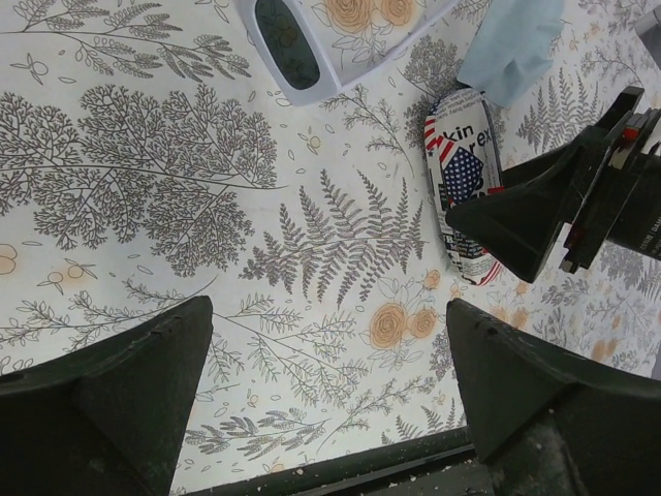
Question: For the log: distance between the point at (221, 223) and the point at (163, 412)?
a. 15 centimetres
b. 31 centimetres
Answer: a.

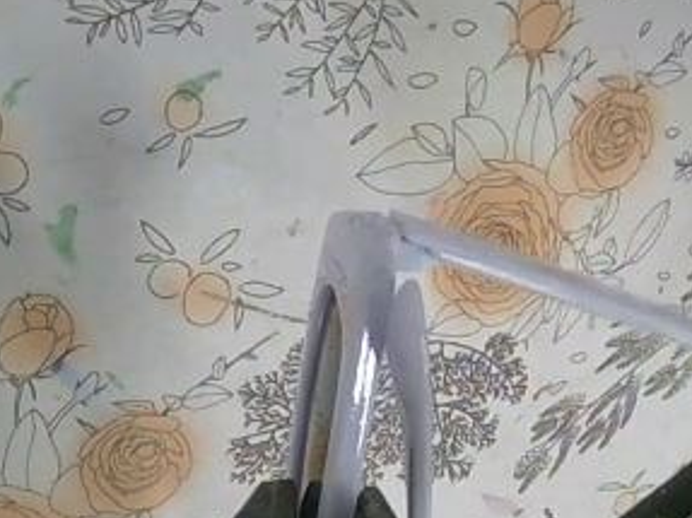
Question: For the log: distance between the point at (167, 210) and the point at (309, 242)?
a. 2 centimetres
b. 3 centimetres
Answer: b.

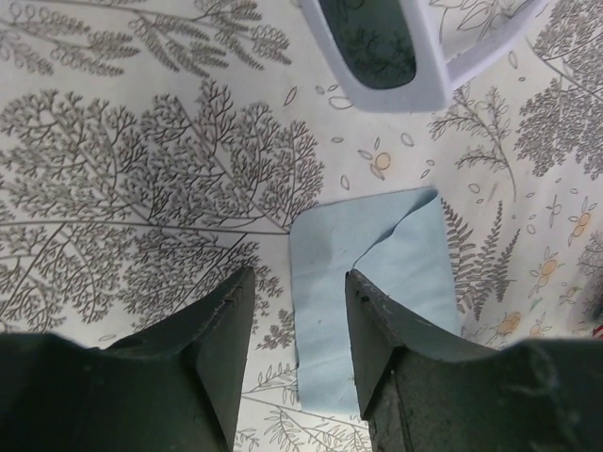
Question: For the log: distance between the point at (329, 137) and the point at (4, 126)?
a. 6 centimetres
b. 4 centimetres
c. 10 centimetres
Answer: c.

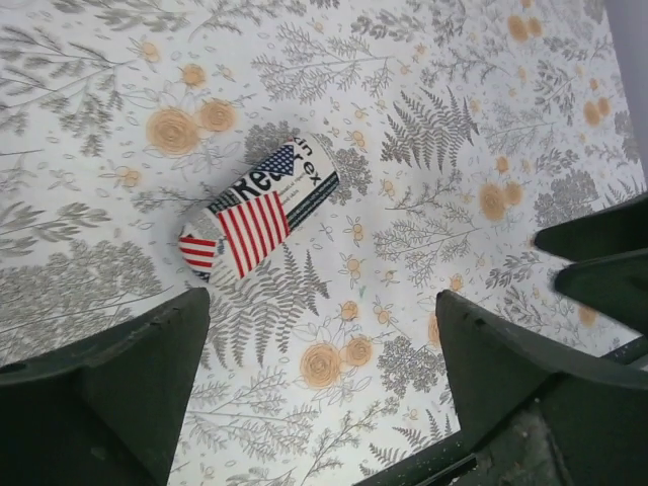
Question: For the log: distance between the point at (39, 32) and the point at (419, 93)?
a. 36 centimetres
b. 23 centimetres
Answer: a.

